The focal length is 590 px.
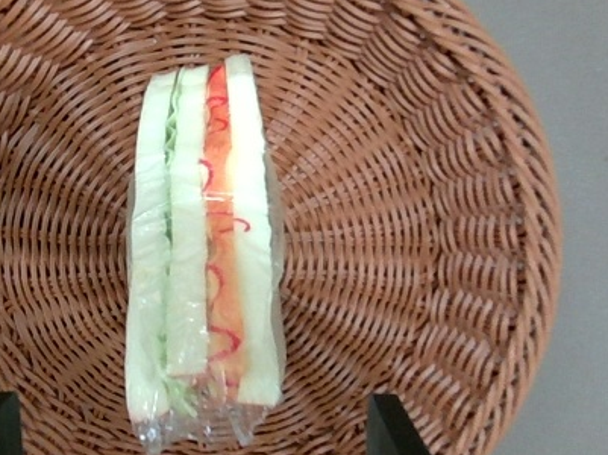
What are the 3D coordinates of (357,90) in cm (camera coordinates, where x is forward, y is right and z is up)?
(27.9, 2.4, 6.4)

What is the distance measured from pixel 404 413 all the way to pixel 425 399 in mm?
159

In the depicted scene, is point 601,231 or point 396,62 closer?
point 396,62

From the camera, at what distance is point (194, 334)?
0.178 meters

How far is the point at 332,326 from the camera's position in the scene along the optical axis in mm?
295

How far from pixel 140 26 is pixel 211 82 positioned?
2.22 inches

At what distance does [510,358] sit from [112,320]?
18.3 cm

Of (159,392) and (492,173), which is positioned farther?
(492,173)

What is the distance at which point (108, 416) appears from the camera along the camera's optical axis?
295mm

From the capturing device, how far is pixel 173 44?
0.266 m

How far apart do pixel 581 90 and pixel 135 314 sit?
0.246 meters

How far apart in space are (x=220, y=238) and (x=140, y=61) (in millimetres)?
117

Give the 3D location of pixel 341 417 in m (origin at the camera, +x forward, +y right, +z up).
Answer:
(0.305, 0.019, -0.097)

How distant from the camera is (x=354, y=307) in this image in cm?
29.4

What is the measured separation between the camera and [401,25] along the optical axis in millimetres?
240

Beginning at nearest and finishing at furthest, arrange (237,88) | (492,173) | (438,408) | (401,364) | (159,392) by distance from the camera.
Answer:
1. (159,392)
2. (237,88)
3. (492,173)
4. (438,408)
5. (401,364)

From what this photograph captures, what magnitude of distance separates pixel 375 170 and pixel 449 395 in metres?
0.109

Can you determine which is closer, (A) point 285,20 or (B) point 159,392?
(B) point 159,392

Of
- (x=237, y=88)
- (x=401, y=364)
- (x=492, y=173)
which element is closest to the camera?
(x=237, y=88)

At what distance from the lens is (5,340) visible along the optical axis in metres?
0.279

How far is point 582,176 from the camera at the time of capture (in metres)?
0.313

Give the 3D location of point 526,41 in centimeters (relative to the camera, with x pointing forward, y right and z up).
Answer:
(29.8, 10.8, 9.1)

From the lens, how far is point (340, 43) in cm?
26.8
